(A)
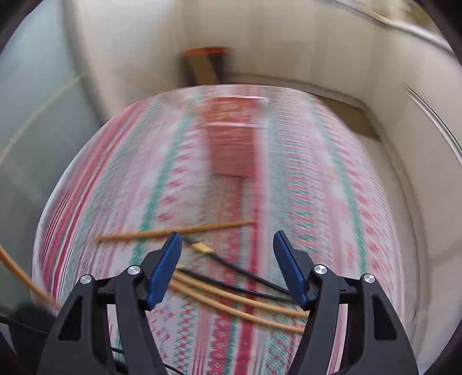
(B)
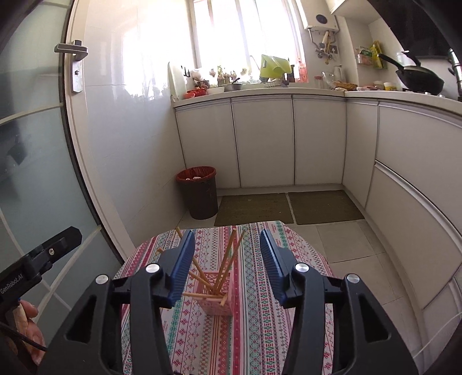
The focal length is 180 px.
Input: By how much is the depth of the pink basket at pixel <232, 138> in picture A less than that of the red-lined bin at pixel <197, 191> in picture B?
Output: 86.6 cm
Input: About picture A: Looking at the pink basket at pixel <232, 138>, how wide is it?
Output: 6.2 cm
